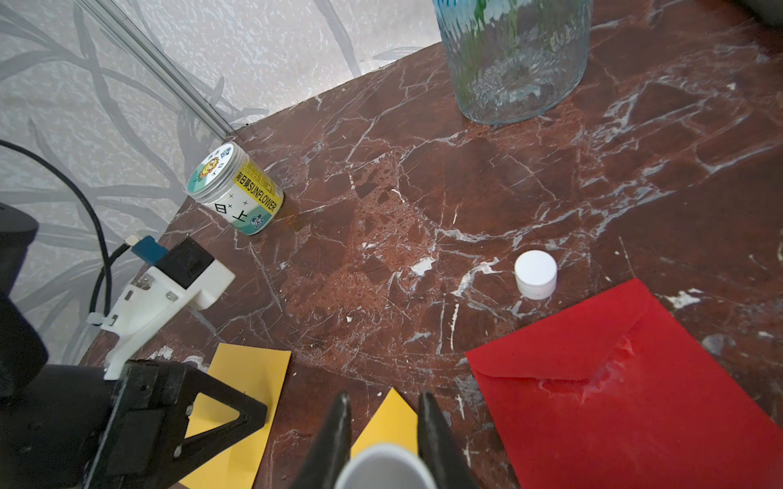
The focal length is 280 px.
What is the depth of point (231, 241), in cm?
40.2
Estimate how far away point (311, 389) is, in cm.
22.6
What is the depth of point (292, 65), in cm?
54.6
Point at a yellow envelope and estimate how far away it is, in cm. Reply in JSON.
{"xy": [251, 369], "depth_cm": 26.3}
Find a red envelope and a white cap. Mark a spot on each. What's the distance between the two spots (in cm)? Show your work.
Red envelope: at (618, 408), depth ≈ 13.9 cm
White cap: at (536, 265), depth ≈ 17.4 cm
Offset in the image plane ≈ 6.9 cm
Depth offset = 17.4 − 13.9 = 3.5 cm
Total distance = √(offset in the image plane² + depth offset²) = √(6.9² + 3.5²) = 7.7 cm
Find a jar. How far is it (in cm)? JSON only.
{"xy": [229, 186], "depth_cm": 32.9}
